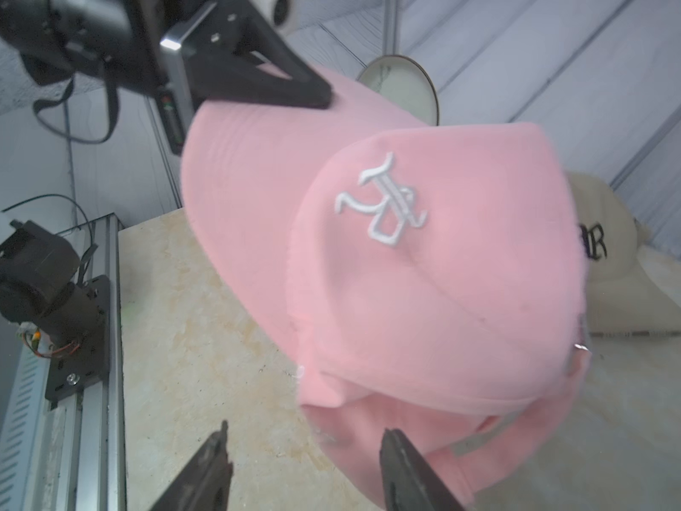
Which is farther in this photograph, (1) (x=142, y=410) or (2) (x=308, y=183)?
(1) (x=142, y=410)

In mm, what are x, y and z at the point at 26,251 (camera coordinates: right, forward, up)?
(-348, 278, 5)

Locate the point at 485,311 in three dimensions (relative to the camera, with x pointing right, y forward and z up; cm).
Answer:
(6.1, 12.9, -2.3)

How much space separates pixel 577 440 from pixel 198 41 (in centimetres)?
39.9

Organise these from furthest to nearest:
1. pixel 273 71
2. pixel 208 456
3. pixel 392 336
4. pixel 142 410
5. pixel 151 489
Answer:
1. pixel 142 410
2. pixel 151 489
3. pixel 273 71
4. pixel 392 336
5. pixel 208 456

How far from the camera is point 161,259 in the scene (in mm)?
465

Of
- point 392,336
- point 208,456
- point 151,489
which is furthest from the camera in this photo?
point 151,489

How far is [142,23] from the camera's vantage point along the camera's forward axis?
0.473 feet

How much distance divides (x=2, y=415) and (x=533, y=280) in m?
0.539

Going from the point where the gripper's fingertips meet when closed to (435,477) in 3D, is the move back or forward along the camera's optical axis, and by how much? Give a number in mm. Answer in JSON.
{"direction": "back", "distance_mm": 20}

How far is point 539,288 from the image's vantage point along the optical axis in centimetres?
13.2

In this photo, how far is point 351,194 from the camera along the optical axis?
0.144m

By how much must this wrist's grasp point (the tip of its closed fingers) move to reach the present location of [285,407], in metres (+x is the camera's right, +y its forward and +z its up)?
(-0.049, 0.202, -0.096)

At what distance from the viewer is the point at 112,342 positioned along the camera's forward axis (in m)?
0.354

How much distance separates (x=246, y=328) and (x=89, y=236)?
1.353 feet

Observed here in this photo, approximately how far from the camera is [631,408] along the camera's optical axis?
28.8 centimetres

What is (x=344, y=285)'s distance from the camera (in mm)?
131

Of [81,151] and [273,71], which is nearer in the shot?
[273,71]

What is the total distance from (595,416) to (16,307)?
598 millimetres

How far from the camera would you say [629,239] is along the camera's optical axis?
13.93 inches

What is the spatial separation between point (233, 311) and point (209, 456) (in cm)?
33.2

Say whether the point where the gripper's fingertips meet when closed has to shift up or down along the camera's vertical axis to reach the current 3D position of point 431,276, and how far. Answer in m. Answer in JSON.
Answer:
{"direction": "up", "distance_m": 0.046}

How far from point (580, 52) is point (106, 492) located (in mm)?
773

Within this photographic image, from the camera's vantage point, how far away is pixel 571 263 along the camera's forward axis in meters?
0.136

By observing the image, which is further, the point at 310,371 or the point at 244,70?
the point at 244,70

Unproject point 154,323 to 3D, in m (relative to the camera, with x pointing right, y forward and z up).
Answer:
(-0.265, 0.375, -0.091)

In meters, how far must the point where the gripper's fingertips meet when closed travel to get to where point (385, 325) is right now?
0.051
